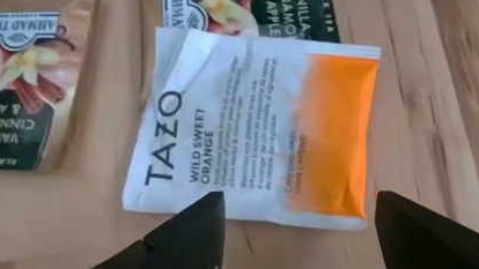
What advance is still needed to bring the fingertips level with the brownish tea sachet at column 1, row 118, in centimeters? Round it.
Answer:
approximately 4 cm
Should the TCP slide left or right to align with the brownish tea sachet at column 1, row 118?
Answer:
left
